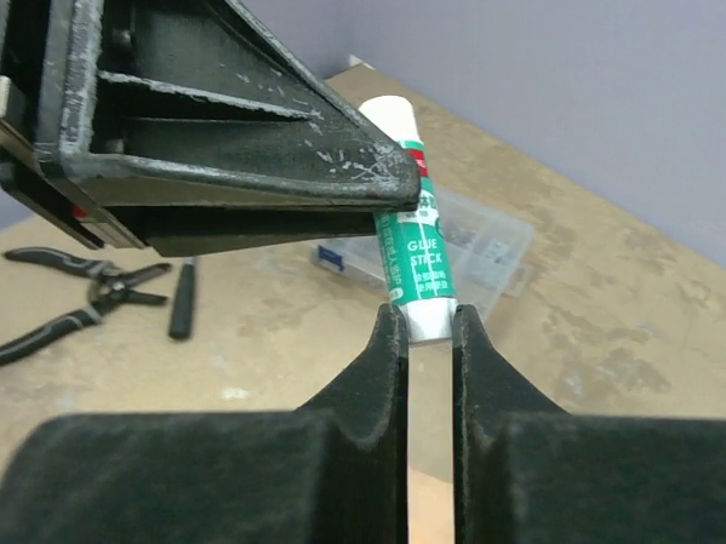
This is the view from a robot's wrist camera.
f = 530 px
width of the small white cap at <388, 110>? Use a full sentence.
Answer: Width-wise, the small white cap at <388, 110> comes in at 0.7 inches.
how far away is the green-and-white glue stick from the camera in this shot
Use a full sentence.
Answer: Measured from the camera, the green-and-white glue stick is 5.7 inches away.
